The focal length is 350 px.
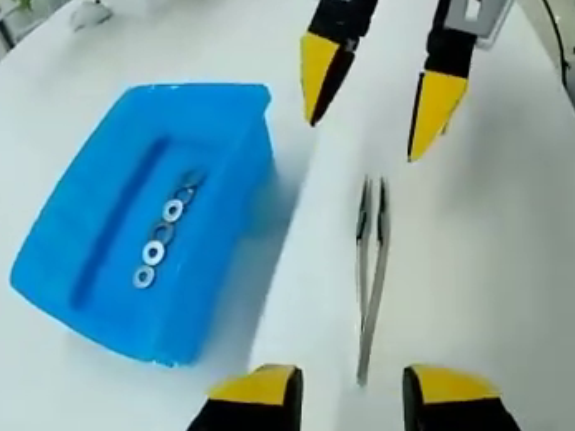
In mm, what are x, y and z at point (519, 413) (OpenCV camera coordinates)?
(109, 101, 124)

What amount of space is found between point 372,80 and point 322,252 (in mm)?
169

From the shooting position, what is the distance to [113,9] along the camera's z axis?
1.718 feet

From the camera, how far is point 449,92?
14.0 cm

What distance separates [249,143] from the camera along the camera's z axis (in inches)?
7.76

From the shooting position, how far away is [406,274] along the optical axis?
0.589ft

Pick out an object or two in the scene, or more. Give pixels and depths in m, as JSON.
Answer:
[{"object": "container", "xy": [148, 217], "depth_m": 0.228}]

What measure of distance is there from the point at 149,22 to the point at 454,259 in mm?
531

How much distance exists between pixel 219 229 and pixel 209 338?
2.33 inches

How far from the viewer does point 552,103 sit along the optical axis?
0.776 ft

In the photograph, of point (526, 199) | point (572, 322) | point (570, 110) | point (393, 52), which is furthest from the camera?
point (393, 52)

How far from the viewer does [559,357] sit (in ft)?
0.436

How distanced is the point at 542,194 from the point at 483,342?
11.5 cm

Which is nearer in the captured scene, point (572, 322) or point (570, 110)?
point (572, 322)

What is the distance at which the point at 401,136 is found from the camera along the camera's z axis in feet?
0.776

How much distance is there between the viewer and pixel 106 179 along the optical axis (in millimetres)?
227

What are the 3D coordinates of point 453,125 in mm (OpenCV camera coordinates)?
(123, -69, 236)

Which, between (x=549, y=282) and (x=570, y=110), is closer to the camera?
(x=549, y=282)
